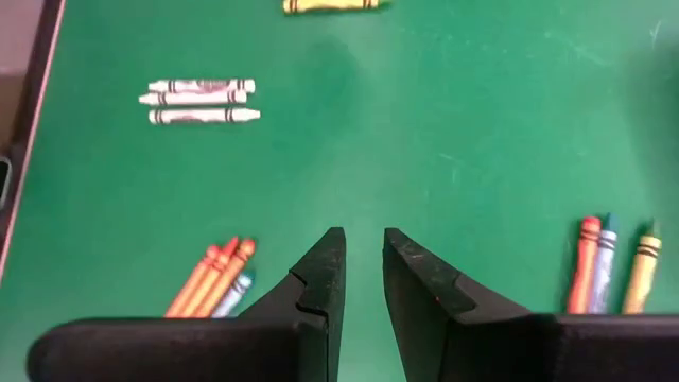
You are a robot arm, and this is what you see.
Moving straight along its axis, the tool tip reaches the level of the white crayon at [208, 116] after 17.7 cm.
From the fingertips, the distance to the yellow crayon at [649, 243] comes to 19.9 cm.
To be in line with the white crayon at [208, 116], the fingertips should slide 11.2 cm to the left.
